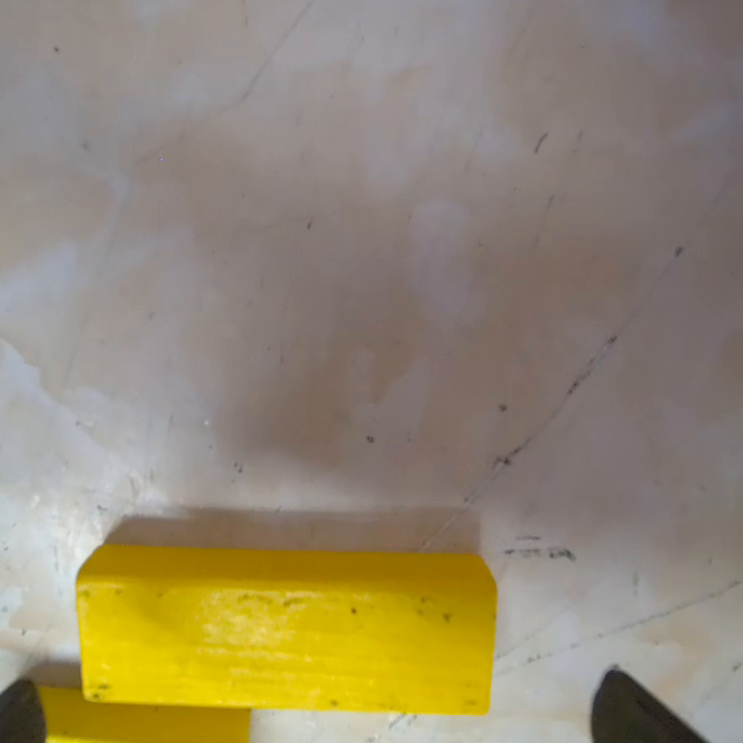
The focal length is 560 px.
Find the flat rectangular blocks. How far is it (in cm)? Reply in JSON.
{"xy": [285, 631], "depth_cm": 12.0}
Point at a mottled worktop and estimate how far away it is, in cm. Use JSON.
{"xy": [110, 259], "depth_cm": 12.3}
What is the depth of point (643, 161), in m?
0.117
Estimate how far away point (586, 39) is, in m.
0.114
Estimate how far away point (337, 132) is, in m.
0.118
